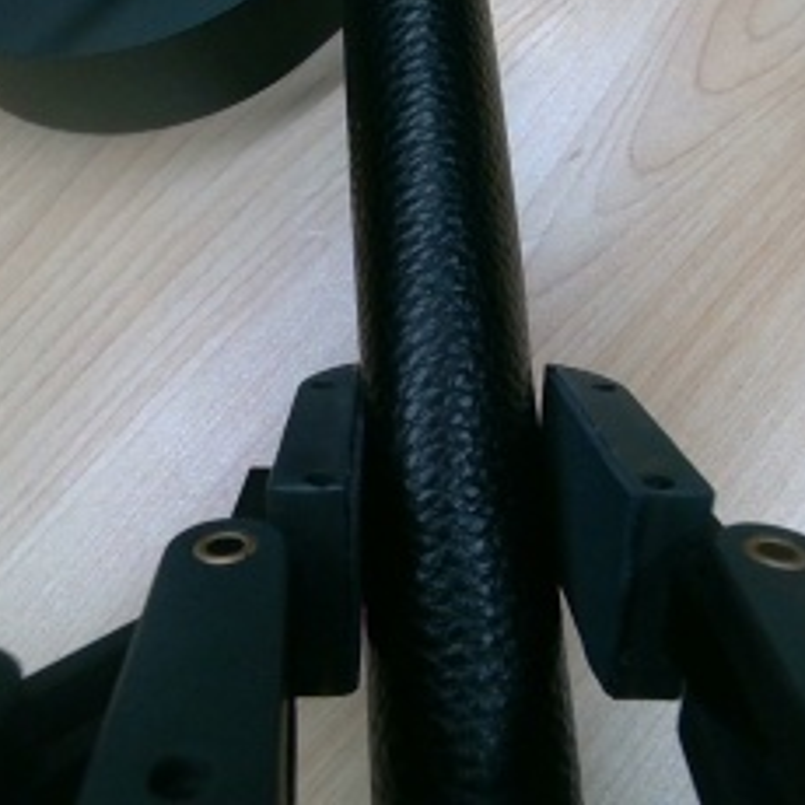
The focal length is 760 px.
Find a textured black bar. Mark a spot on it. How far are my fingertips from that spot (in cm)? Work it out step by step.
Where the fingertips would meet: at (450, 429), depth ≈ 11.2 cm
Textured black bar: at (470, 719), depth ≈ 8.0 cm
Ahead = object depth − fingertip depth = 8.0 − 11.2 = -3.2 cm
Right of the fingertips ≈ -0.1 cm
Down from the fingertips ≈ 2.9 cm
Total distance = √(ahead² + right² + down²) = √((-3.2)² + (-0.1)² + 2.9²) = 4.3 cm
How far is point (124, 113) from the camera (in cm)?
20.7
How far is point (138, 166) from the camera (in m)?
0.211
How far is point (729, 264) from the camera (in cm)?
18.0
